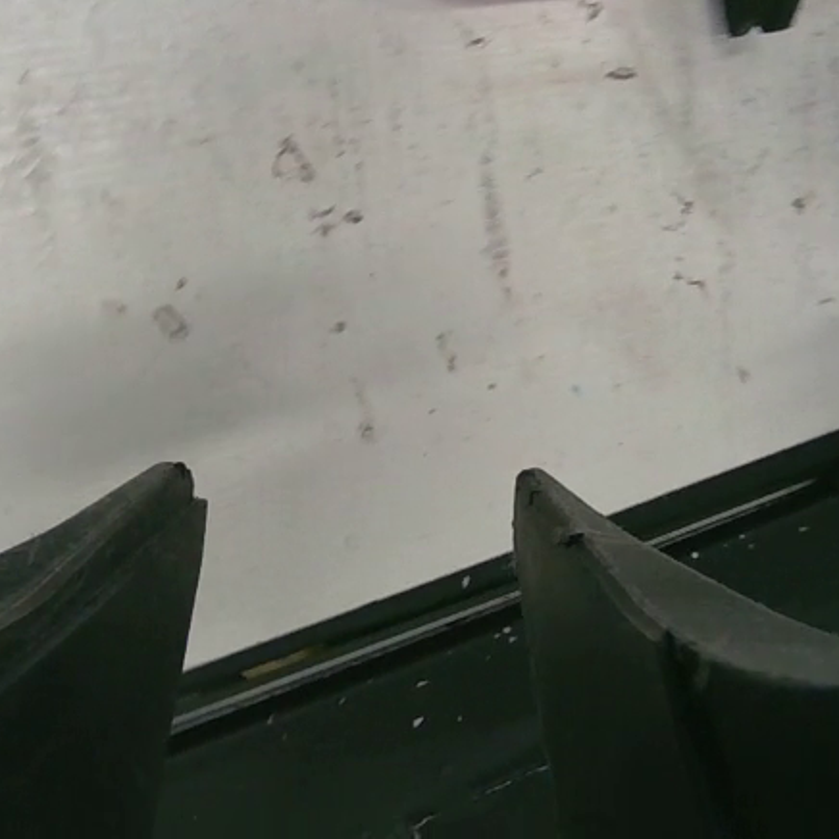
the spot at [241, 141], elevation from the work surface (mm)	0
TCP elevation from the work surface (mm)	113
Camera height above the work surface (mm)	249
